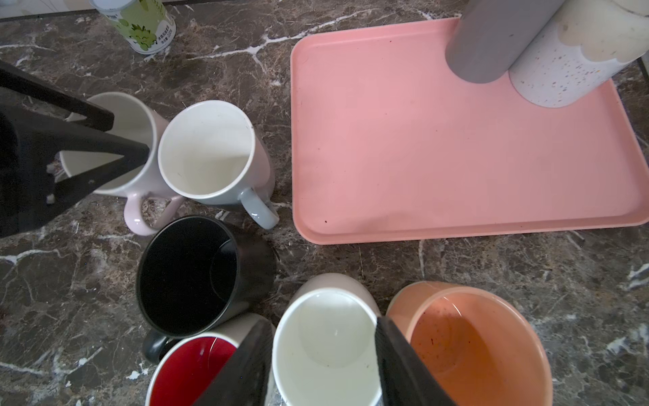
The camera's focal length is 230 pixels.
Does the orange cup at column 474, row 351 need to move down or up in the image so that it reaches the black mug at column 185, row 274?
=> up
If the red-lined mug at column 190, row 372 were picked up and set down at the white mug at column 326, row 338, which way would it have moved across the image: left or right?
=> right
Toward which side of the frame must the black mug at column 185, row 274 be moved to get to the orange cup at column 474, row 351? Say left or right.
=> right
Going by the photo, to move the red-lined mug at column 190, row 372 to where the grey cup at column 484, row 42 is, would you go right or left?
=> right
